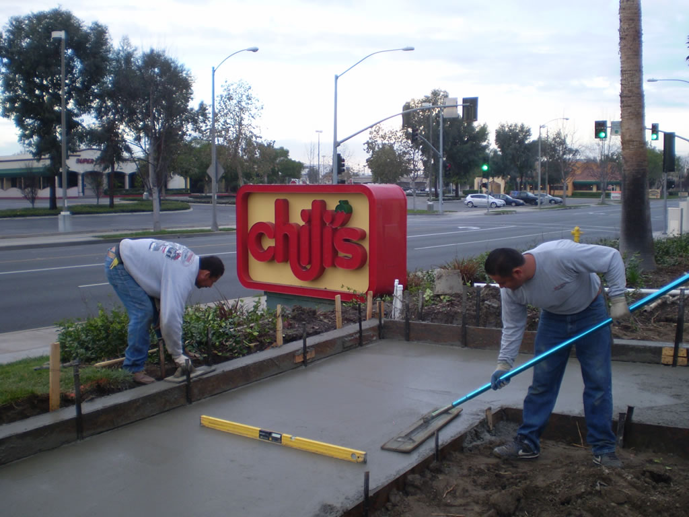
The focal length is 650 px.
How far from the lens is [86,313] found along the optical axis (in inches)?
435

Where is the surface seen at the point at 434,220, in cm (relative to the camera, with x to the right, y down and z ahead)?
(579, -243, 4153)

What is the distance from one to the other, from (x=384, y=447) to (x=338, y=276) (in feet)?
16.1

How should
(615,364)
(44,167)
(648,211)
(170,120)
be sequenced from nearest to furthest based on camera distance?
(615,364) → (648,211) → (170,120) → (44,167)

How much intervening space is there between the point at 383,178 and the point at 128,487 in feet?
162

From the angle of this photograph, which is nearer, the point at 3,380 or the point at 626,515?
the point at 626,515

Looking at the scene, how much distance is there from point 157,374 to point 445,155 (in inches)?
2714

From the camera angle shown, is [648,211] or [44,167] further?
[44,167]

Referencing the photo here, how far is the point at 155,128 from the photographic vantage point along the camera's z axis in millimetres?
29078

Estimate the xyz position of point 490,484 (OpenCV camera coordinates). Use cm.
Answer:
(90, 139, 398)

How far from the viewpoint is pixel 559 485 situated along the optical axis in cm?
378

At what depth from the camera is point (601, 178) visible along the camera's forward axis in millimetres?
72375

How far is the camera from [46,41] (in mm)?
39969

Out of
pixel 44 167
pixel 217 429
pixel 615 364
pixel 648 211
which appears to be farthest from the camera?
pixel 44 167

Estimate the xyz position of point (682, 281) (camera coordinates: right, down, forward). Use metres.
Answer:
(2.15, 0.14, 4.12)

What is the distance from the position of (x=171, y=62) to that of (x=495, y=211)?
30.1 meters

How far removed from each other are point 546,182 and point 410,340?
7406cm

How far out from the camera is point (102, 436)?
4.74 meters

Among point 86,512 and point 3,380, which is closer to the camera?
point 86,512

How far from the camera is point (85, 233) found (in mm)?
29422

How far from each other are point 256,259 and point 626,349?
5.67 m

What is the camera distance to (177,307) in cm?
514

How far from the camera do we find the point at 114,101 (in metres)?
29.2
